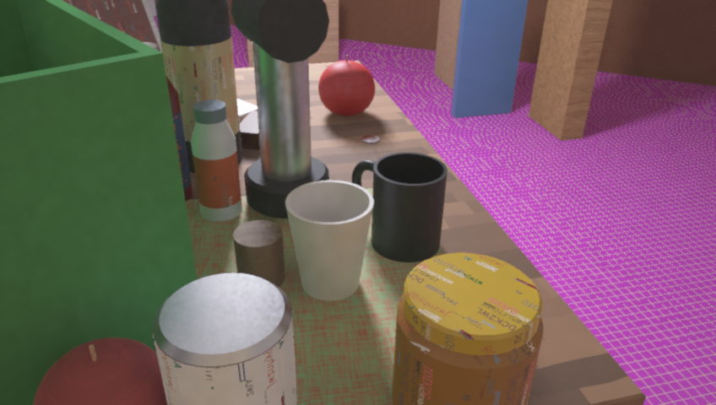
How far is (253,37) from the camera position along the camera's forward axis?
1.738ft

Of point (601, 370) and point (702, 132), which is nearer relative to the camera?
point (601, 370)

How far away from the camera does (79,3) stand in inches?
34.28

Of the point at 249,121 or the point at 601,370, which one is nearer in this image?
the point at 601,370

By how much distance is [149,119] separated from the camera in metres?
0.36

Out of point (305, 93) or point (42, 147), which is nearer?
point (42, 147)

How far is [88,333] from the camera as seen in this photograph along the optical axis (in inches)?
15.59

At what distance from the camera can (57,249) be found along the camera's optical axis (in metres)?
0.36

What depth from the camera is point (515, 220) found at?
1900mm

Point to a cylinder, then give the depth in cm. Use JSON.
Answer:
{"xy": [260, 251], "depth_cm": 48.7}

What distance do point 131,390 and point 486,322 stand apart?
20.2 cm

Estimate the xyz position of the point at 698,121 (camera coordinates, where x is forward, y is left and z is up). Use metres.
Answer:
(2.644, -1.503, 0.360)

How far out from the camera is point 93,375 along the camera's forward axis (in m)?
0.33

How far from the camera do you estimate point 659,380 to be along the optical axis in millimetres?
1328

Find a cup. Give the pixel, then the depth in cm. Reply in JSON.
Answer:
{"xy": [329, 243], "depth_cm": 46.2}

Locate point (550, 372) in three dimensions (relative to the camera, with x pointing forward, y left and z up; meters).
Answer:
(0.439, -0.141, -0.125)

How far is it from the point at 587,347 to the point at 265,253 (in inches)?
10.36

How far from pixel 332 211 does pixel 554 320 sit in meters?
0.20

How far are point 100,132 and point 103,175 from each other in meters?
0.03
